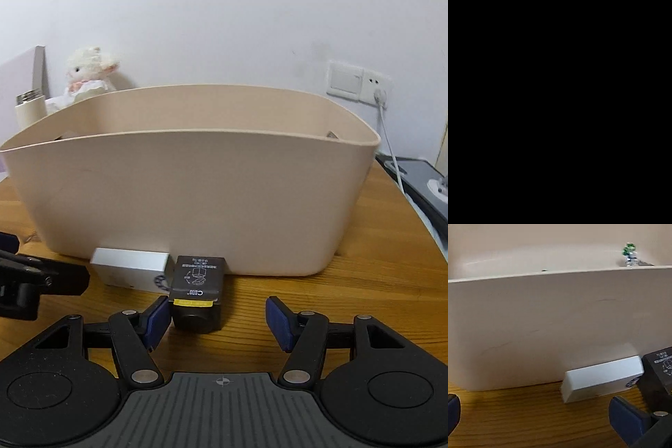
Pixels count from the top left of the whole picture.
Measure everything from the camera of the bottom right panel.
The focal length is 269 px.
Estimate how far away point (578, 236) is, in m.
0.33
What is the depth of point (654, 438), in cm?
7.8
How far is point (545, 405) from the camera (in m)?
0.20
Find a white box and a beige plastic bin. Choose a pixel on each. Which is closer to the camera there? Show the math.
White box: pixel (602, 382), depth ≈ 18.6 cm
Beige plastic bin: pixel (571, 323), depth ≈ 14.7 cm
Compare the depths: 14.7 < 18.6
Closer: beige plastic bin
